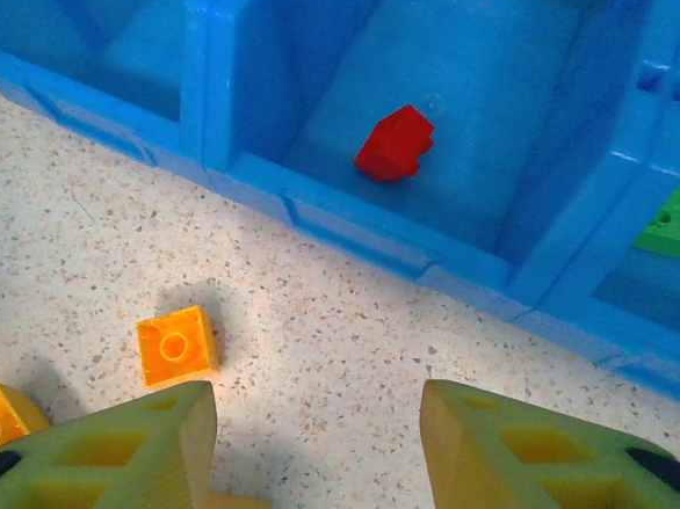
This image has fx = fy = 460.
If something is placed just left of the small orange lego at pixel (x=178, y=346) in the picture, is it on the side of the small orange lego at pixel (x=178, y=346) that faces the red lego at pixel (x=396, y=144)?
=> No
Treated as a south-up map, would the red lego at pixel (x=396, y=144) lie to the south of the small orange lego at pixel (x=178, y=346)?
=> Yes
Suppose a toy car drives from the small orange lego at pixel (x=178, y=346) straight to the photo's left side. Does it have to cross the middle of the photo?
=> No
